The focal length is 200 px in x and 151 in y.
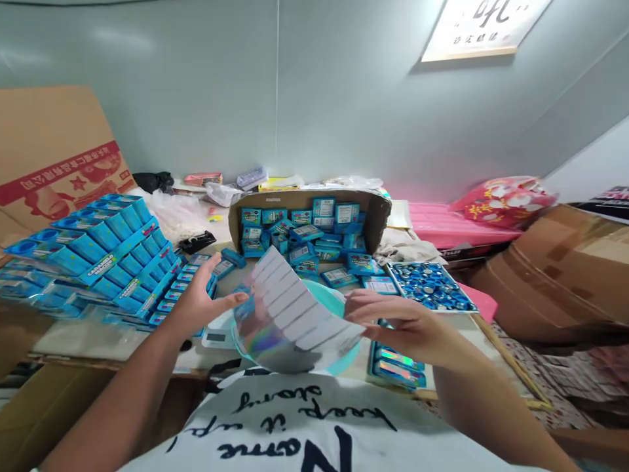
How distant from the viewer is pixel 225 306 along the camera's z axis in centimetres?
25.1

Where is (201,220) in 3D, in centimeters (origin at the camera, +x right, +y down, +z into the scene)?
(-54.1, -10.2, 88.2)

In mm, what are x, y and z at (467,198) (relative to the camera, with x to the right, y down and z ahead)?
(844, -288, 1509)

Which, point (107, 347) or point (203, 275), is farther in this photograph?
point (107, 347)

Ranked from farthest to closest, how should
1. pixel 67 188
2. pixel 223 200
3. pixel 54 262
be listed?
pixel 223 200 > pixel 67 188 > pixel 54 262

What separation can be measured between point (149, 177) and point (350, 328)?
1.351m

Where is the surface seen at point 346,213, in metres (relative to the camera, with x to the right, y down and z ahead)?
(0.103, -0.107, 0.809)

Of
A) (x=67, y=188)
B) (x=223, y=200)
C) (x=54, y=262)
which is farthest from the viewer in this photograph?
(x=223, y=200)

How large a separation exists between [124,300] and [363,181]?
122.3 cm

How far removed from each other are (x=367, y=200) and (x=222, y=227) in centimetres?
65.6

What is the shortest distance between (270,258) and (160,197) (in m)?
0.721

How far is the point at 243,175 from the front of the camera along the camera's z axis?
1156 mm

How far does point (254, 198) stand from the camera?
764mm

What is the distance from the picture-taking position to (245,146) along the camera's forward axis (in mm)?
1123

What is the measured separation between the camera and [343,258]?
2.753ft

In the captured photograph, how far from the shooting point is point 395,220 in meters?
1.079

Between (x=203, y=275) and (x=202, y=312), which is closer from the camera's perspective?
(x=202, y=312)

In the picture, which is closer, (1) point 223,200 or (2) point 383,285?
(2) point 383,285

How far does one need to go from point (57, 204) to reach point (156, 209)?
0.972ft

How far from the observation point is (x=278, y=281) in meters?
0.271

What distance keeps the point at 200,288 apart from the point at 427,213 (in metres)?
1.524

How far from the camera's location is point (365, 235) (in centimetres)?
87.9

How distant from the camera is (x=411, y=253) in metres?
0.842
